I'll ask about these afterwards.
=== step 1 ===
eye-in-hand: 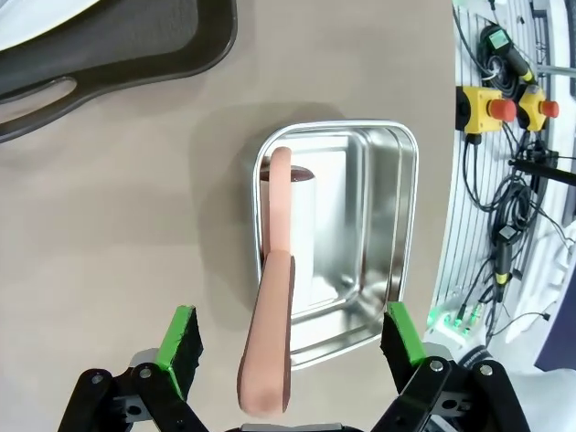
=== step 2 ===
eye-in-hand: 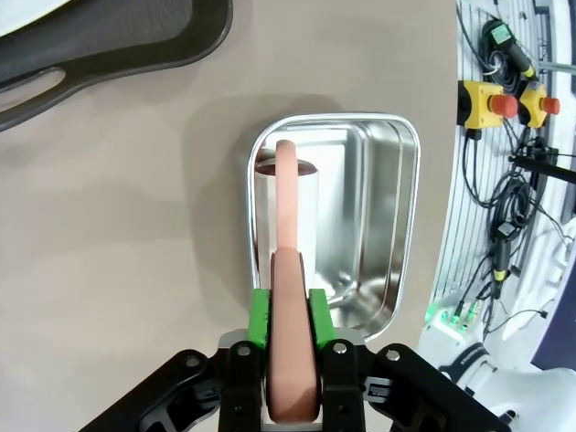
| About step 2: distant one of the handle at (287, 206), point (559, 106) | Point (559, 106) |
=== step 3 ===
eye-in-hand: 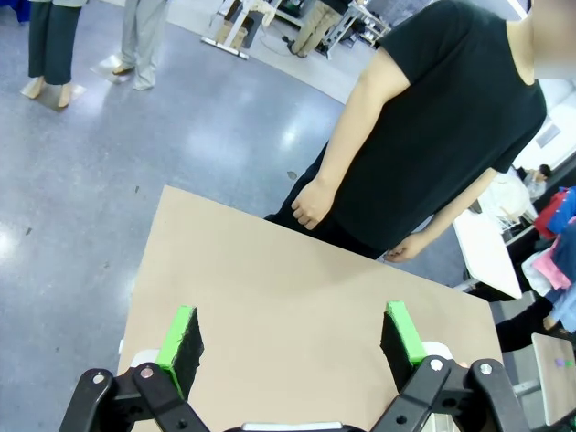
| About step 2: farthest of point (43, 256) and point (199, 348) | Point (199, 348) |
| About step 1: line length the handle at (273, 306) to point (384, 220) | 0.16 metres |
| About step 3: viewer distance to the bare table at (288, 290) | 0.63 metres |
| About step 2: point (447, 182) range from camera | 0.33 metres |
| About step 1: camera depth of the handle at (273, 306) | 0.15 metres |
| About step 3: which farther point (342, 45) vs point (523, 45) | Point (342, 45) |
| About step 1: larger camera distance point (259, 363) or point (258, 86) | Point (258, 86) |
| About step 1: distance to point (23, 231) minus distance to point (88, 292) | -0.03 metres |
